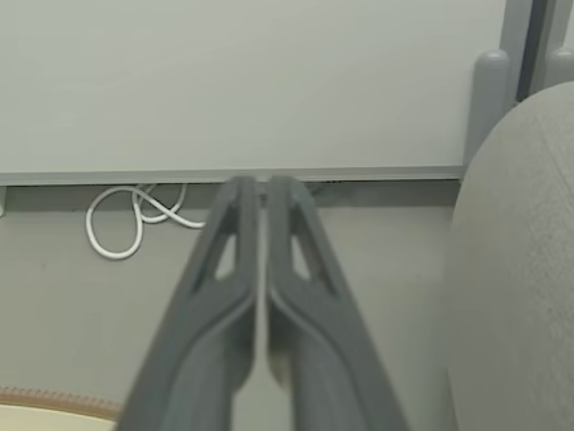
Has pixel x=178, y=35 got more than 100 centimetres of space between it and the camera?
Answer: nope
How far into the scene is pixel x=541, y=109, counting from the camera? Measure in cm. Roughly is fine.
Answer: approx. 46 centimetres
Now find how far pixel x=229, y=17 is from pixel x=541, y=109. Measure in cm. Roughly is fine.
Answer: approx. 40 centimetres
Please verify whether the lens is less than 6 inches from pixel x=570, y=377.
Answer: nope
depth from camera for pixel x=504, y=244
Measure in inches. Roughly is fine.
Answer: approx. 16 inches
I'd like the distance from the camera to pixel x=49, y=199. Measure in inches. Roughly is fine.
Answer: approx. 38 inches
